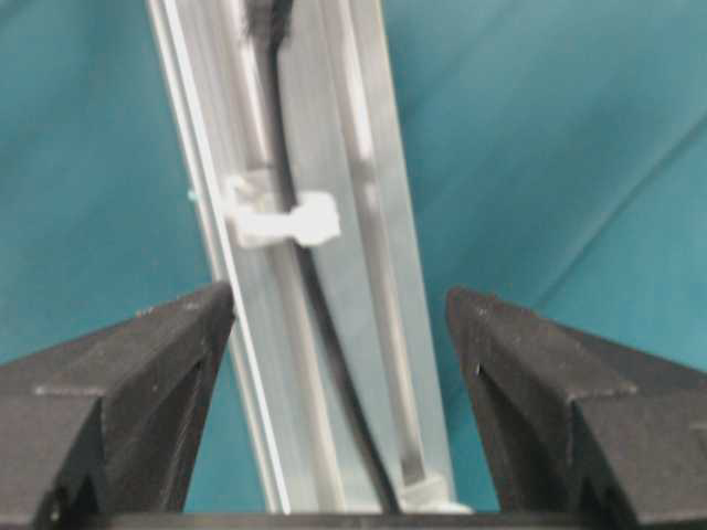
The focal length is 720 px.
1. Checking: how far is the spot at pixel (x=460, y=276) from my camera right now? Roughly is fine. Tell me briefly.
I'd estimate 10 inches.
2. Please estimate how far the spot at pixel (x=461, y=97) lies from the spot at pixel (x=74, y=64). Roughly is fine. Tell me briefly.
Around 5 inches, point to point.
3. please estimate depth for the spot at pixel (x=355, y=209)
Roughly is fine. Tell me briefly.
Around 9 inches.
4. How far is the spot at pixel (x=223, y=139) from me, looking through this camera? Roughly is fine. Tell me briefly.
I'd estimate 8 inches.
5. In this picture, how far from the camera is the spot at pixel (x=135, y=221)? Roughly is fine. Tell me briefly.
That's 8 inches.
